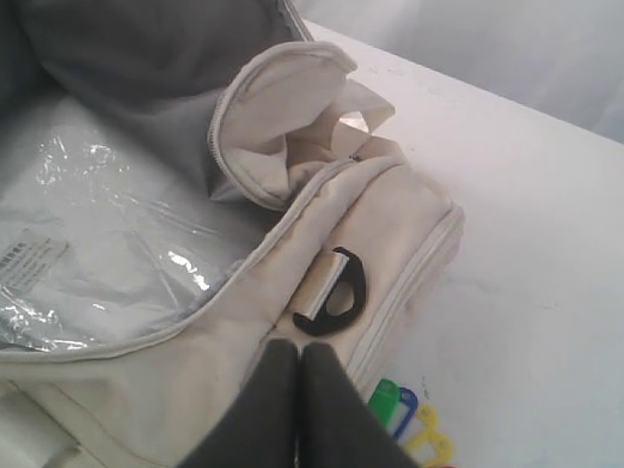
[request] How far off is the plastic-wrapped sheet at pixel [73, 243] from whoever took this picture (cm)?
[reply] 38.3 centimetres, roughly.
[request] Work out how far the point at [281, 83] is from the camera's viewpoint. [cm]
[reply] About 34.3 centimetres from the camera.
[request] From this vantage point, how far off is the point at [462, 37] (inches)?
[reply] Roughly 27.6 inches from the viewpoint.
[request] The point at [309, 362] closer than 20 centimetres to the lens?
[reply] Yes
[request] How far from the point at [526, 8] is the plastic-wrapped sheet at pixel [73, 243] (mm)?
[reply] The distance is about 535 millimetres.
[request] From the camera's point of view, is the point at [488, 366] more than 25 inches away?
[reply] No
